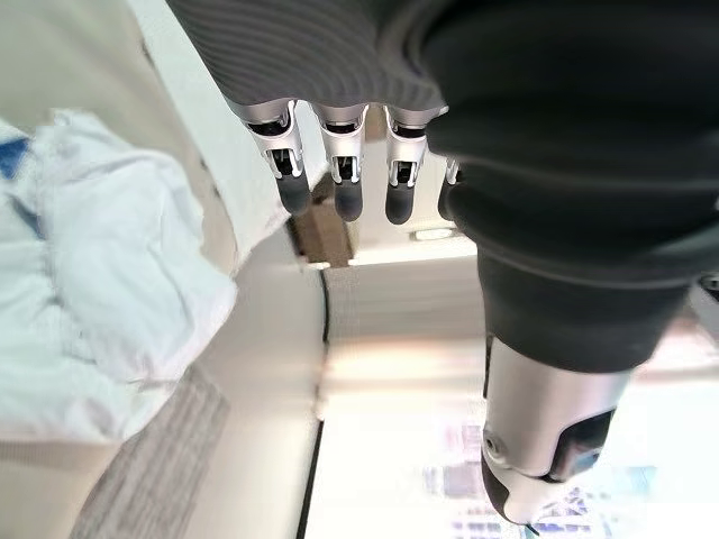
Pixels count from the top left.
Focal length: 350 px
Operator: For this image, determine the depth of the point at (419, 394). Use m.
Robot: It's roughly 2.40 metres from the lens.
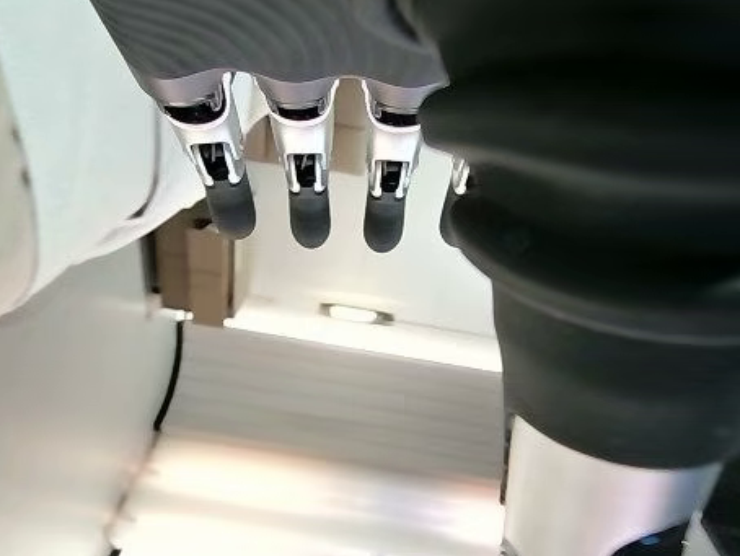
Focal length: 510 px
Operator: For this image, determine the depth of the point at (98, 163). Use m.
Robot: It's roughly 0.73 metres from the lens.
